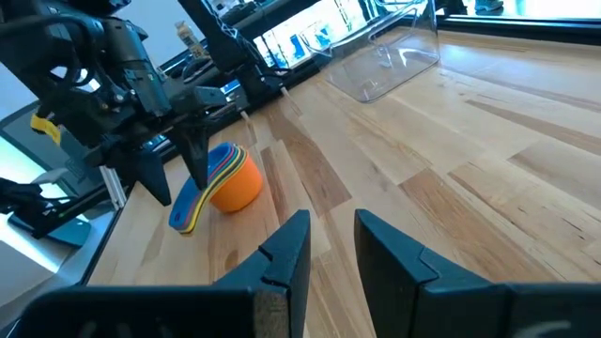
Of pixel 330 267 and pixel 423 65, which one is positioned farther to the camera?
pixel 423 65

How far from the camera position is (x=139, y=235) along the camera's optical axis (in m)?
0.503

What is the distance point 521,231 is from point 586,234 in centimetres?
3.5

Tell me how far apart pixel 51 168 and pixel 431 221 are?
7.569ft

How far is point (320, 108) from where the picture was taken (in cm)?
55.4

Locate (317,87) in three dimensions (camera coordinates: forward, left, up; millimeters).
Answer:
(643, -22, 176)

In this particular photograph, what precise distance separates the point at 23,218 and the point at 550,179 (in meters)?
1.005

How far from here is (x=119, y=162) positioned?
0.346m

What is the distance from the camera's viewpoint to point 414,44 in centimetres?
45.6

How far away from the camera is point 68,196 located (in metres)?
0.788

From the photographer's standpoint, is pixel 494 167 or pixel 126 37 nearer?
pixel 494 167

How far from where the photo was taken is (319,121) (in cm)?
51.5

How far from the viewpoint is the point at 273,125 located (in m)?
0.600

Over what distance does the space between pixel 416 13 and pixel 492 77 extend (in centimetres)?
14.0

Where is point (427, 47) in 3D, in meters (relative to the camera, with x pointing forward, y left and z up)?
(0.465, -0.185, 0.190)

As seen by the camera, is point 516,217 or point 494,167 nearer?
point 516,217

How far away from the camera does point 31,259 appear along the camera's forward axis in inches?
97.40

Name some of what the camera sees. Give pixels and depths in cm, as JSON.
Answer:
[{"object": "nested measuring cups", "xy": [218, 181], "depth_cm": 37.5}]
